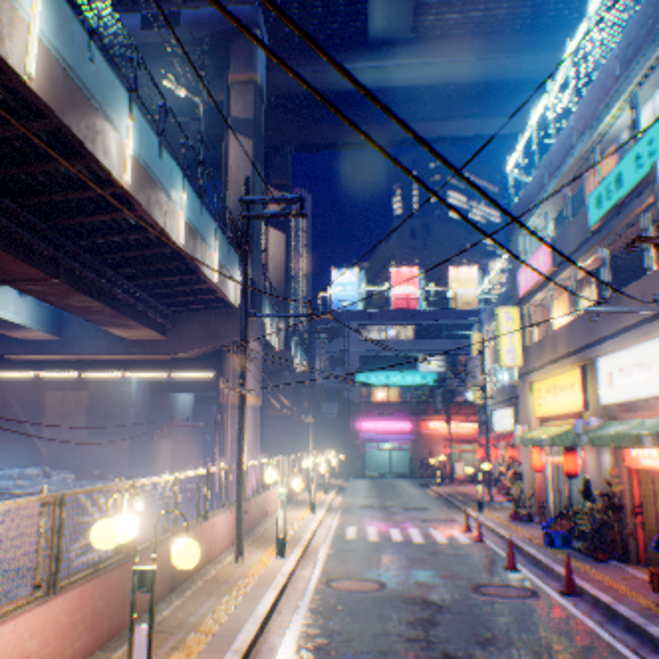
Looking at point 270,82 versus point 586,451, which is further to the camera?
point 270,82

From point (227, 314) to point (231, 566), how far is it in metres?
17.0

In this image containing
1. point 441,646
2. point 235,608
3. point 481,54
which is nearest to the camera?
point 441,646

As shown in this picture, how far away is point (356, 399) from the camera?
6204cm

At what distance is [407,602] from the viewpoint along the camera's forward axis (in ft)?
42.7

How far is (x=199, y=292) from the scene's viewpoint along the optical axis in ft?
92.4

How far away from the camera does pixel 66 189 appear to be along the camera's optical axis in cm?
1613

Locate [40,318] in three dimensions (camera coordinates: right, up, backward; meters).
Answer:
(-13.64, 0.53, -28.52)

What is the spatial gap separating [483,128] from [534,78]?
244 inches

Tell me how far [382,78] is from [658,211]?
28639 millimetres

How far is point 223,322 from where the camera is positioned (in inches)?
1196

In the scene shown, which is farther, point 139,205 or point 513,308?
point 513,308

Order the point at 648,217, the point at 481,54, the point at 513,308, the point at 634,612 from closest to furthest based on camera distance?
the point at 634,612 → the point at 648,217 → the point at 513,308 → the point at 481,54

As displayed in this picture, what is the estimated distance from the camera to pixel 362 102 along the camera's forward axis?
43824 millimetres

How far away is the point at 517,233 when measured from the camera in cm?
2721

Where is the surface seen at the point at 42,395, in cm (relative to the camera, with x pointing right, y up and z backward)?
(-1926, -440, -4062)

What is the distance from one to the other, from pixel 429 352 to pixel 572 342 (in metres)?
42.1

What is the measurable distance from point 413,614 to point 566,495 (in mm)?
12088

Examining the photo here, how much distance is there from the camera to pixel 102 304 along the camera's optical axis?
2293 centimetres

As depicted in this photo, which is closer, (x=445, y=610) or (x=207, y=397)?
(x=445, y=610)

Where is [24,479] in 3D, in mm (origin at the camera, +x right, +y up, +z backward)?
(-14941, -7277, -29656)

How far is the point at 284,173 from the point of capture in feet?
154

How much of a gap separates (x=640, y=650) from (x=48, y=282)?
17.8 metres
